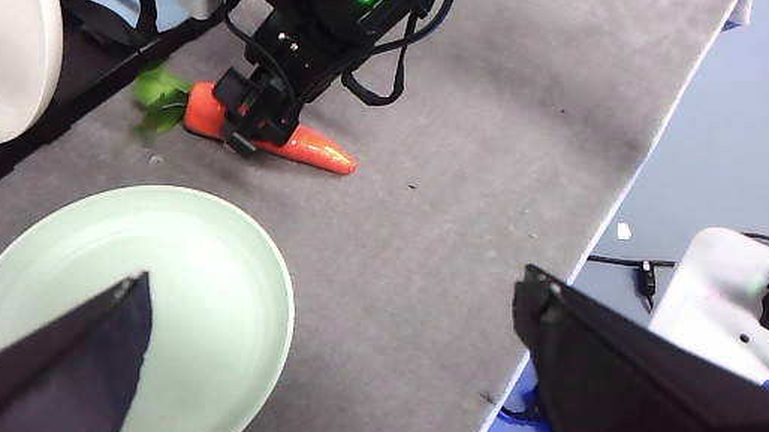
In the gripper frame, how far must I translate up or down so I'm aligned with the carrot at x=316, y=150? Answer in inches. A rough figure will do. The gripper should go 4 in down.
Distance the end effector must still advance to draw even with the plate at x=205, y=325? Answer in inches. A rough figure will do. Close to 10 in.
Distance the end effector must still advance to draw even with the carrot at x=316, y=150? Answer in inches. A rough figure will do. Close to 14 in.
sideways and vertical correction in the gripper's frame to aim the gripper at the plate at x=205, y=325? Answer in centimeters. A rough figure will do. Shift 8 cm to the left and 19 cm down.
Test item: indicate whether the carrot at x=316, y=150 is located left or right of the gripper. Left, no doubt.
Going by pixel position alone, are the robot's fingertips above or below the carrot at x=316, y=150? The robot's fingertips appear below the carrot at x=316, y=150 in the frame.
